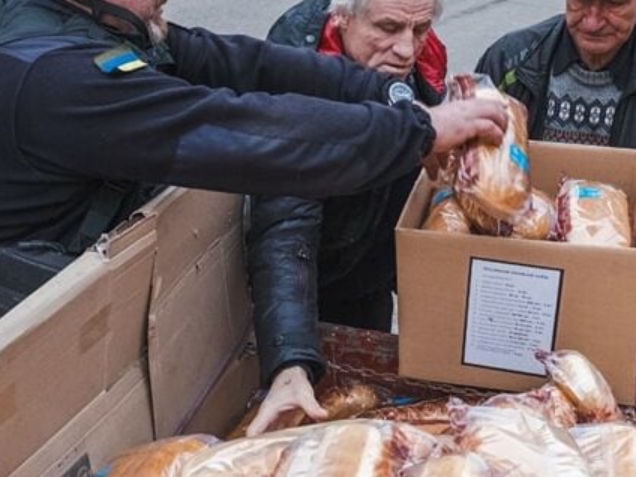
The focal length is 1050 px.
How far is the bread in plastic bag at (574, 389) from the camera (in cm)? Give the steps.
Opposite edges: (553, 351), (609, 421)
True size ≈ 18.5 cm
Size in pixels = √((609 − 553)² + (421 − 351)²) = 90 px
Distance = focal length × true size ÷ size in pixels = 1050 × 18.5 ÷ 90 = 215.8 cm
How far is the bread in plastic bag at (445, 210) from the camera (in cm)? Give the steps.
Opposite edges: (421, 227), (470, 227)
True size ≈ 11.5 cm
Size in pixels = 470 − 421 = 49 px
Distance = focal length × true size ÷ size in pixels = 1050 × 11.5 ÷ 49 = 246.4 cm
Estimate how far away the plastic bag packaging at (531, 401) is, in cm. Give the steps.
Opposite edges: (489, 397), (576, 423)
True size ≈ 18.0 cm
Size in pixels = √((576 − 489)² + (423 − 397)²) = 91 px
Distance = focal length × true size ÷ size in pixels = 1050 × 18.0 ÷ 91 = 207.7 cm
